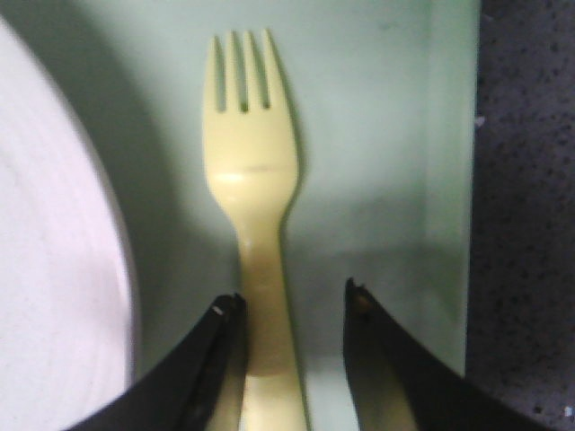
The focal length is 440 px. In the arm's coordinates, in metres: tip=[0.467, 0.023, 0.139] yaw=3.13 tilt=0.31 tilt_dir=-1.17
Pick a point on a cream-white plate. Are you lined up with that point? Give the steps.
Cream-white plate: pixel (66, 310)
Spot straight below the gripper: (302, 306)
Gap right in the picture ≈ -0.074 m
Gap up in the picture ≈ -0.001 m
Picture right, in the arm's axes = (cos(yaw), sin(yaw)) = (cos(3.13), sin(3.13)) = (-1.000, 0.012)
Picture up, in the arm's axes = (-sin(yaw), cos(yaw)) = (-0.012, -1.000)
Move = gap right * picture right + gap up * picture up = -0.074 * (-1.000, 0.012) + (-0.001) * (-0.012, -1.000) = (0.074, 0.000) m
Target = tip + move = (0.467, 0.023) + (0.074, 0.000) = (0.541, 0.023) m
Length of the move = sqrt(0.074^2 + 0.000^2) = 0.074 m
Lined up (within 0.02 m)? 0.074 >= 0.02, so no
